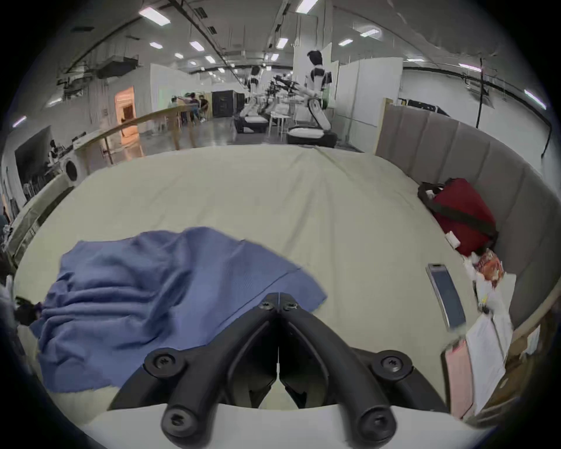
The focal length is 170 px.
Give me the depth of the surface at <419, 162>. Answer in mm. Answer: 513 millimeters
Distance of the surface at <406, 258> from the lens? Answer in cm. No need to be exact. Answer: 26 centimeters
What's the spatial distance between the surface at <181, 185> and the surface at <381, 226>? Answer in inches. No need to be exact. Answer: 21 inches
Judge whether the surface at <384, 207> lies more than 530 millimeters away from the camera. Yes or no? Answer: no
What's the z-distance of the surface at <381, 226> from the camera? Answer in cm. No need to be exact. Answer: 32 centimeters
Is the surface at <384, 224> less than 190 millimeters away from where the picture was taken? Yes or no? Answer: no
